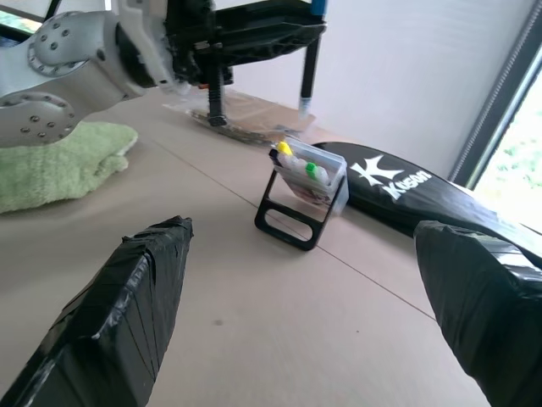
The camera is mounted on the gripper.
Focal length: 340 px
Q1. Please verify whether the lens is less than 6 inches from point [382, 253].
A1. No.

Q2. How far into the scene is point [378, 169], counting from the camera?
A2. Close to 19.0 inches.

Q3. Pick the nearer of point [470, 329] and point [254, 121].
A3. It looks like point [470, 329] is nearer.

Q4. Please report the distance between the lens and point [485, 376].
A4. The depth is 2.7 inches.

